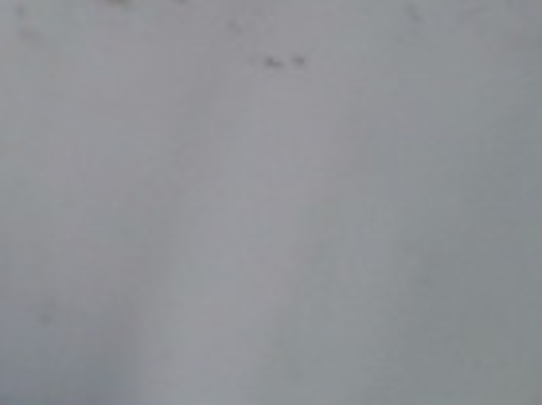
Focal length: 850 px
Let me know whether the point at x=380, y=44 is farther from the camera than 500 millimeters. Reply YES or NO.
NO

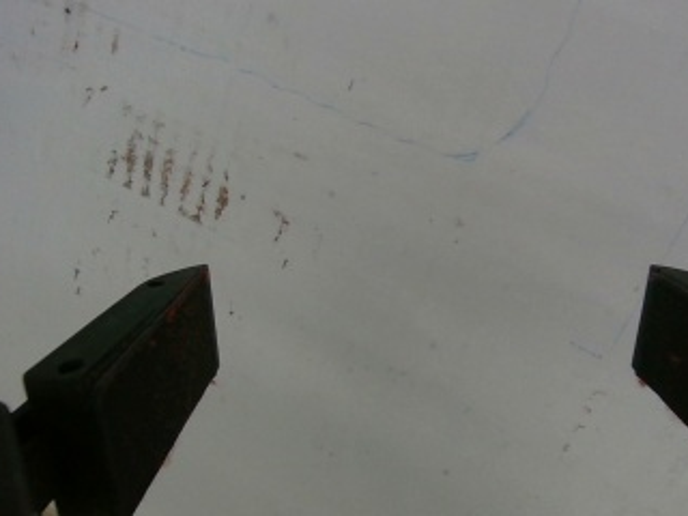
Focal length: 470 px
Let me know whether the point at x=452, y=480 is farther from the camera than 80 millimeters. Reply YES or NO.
YES

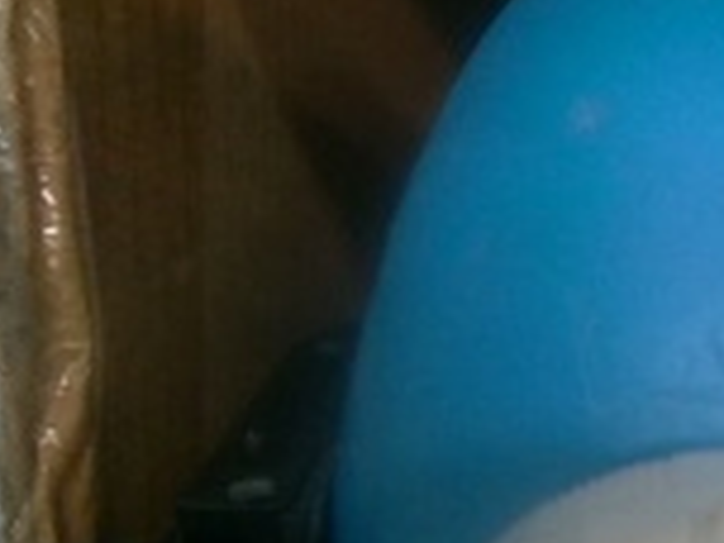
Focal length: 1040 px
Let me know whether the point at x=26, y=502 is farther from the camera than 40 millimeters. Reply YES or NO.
YES

